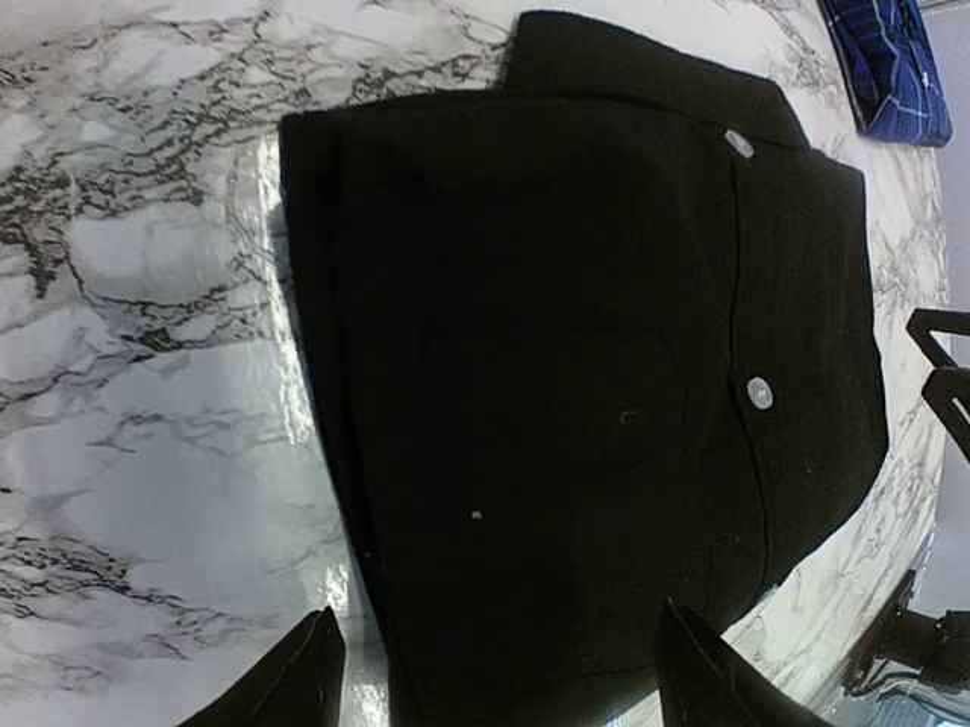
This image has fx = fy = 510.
1. Suppose the white button @ (760, 393) gets nudged to the right in the picture; would it end up more centred?
no
2. To put the blue plaid shirt @ (881, 38) dead centre, is aiming the camera a bit more to the right the correct fix?
yes
